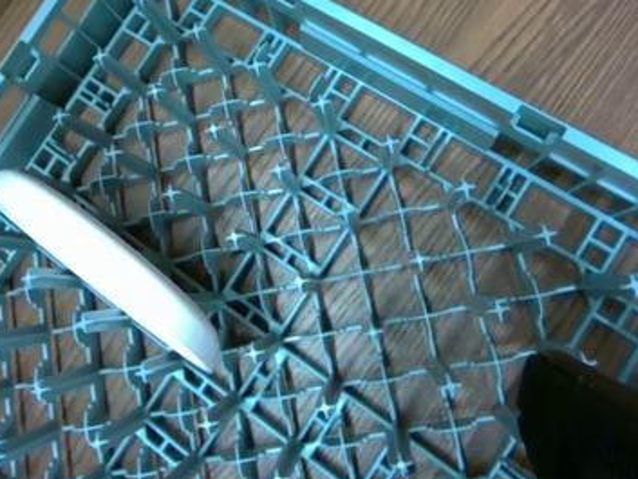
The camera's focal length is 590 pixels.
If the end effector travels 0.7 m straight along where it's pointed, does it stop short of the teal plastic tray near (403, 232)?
Nope
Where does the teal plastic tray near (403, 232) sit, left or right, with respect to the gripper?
Right
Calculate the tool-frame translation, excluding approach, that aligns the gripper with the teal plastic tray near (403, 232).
Right: 0.117 m, then down: 0.157 m
